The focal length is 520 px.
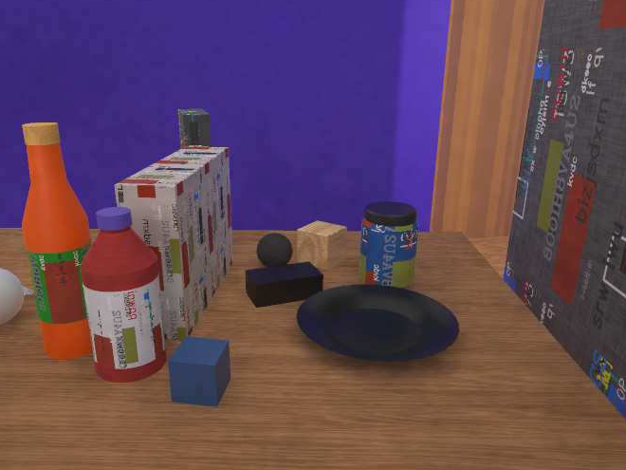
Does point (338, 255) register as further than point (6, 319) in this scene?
Yes

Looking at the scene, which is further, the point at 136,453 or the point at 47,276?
the point at 47,276

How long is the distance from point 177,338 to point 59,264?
0.477ft

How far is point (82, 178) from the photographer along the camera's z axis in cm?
115.0

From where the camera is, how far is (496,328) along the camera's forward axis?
1.953 feet

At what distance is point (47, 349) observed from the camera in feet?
1.692

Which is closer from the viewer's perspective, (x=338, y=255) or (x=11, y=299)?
(x=11, y=299)

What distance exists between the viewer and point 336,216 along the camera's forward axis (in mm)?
1186

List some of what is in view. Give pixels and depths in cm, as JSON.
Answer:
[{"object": "block", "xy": [283, 284], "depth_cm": 63.3}, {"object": "plate", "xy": [377, 323], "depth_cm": 59.1}, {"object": "bottle", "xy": [55, 246], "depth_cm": 47.6}, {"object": "jar", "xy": [388, 244], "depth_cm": 65.7}]

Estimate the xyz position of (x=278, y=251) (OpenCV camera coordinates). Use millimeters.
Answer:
(-48, 22, 718)

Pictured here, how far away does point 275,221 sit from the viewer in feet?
3.901

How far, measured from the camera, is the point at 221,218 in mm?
686

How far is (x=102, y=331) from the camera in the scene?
46.3 centimetres

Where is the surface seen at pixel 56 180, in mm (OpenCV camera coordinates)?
(-240, -51, 474)

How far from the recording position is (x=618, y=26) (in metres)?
0.620

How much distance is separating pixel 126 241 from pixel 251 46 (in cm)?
72.6

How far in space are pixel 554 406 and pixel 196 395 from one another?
31.3 cm

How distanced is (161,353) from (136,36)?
0.794m
